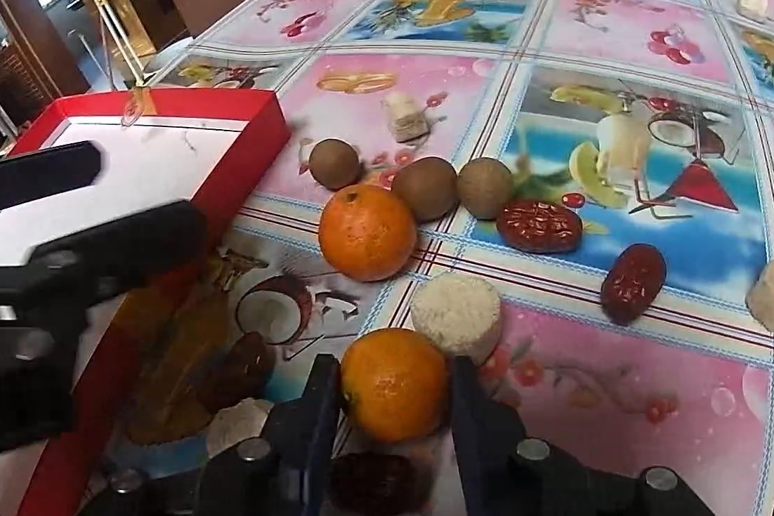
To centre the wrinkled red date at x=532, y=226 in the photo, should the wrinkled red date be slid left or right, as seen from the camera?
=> left
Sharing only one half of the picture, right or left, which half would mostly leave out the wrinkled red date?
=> left
